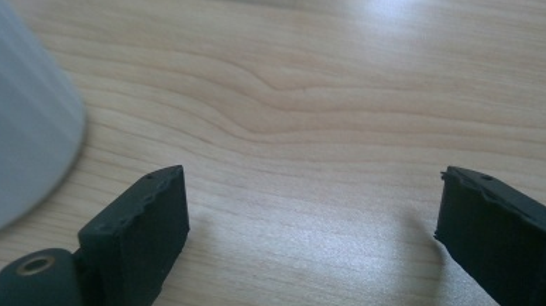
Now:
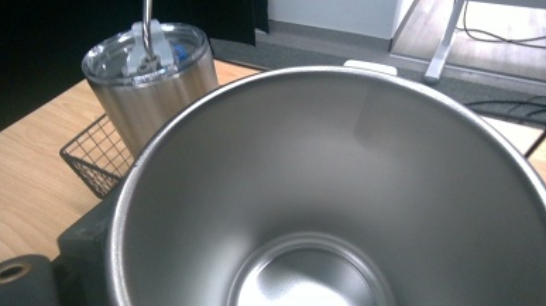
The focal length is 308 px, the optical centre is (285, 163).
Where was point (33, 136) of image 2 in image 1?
out of view
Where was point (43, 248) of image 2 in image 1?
out of view
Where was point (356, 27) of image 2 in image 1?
out of view
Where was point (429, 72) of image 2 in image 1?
out of view
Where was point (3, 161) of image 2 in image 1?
out of view
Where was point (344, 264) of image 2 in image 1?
out of view
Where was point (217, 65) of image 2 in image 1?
out of view
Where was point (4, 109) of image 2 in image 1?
out of view
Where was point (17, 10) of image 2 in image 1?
out of view
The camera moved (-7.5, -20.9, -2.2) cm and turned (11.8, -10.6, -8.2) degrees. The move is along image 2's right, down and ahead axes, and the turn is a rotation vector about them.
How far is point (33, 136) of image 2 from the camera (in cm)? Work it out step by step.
In image 1: out of view, so can't triangulate
Depth by eye ~ 42.3 cm
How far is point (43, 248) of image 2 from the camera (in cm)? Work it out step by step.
In image 1: out of view, so can't triangulate
Depth by eye ~ 30.2 cm
